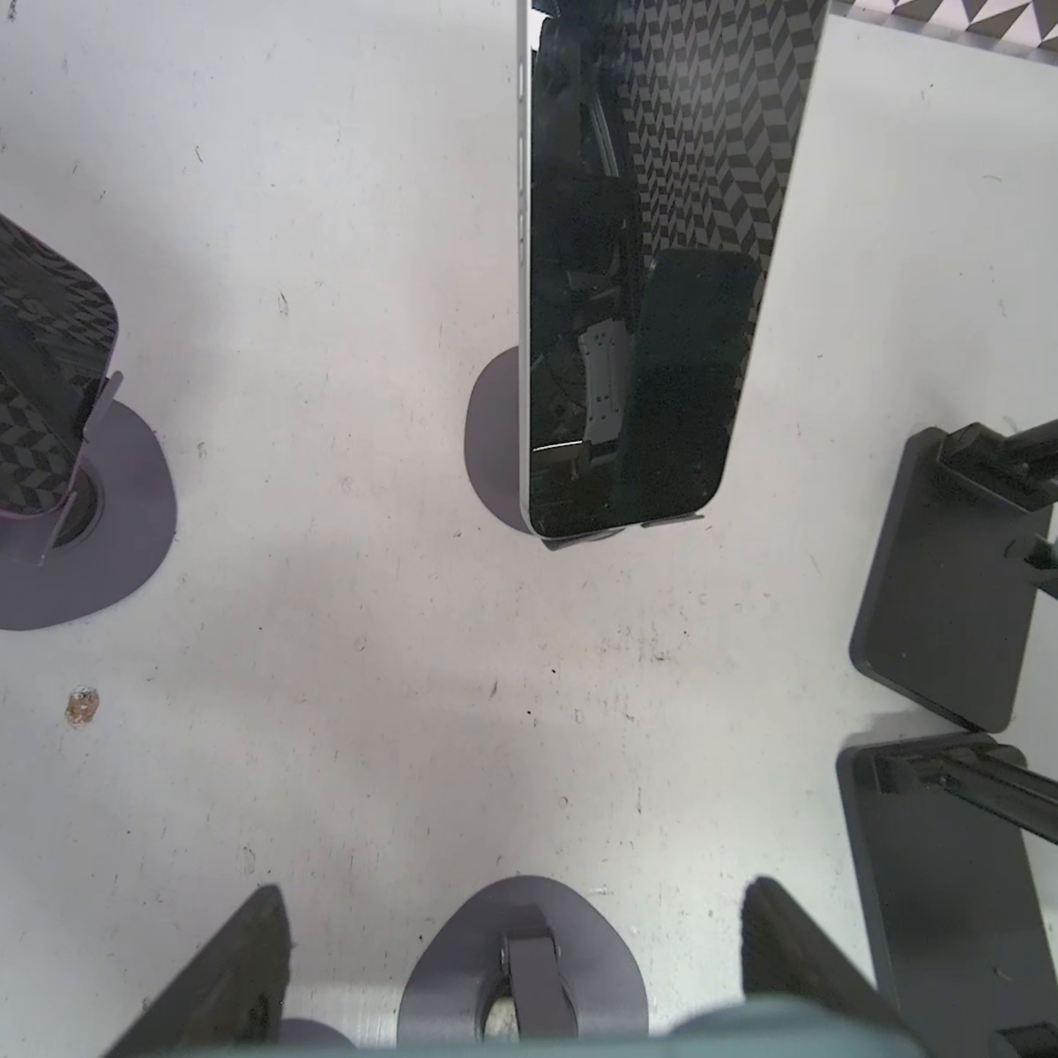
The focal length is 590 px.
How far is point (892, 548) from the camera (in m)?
0.261
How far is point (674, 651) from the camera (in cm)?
24.4
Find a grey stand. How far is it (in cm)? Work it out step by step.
Location: (527, 942)
Edge pixels: (417, 963), (632, 955)
Size in the image = sqrt((632 - 417)^2 + (963 - 955)^2) = 215 px
Actual size: about 7.7 cm
Distance from the camera = focal length * actual size / size in the image = 590 * 7.7 / 215 = 21.1 cm
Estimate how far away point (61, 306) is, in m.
0.169
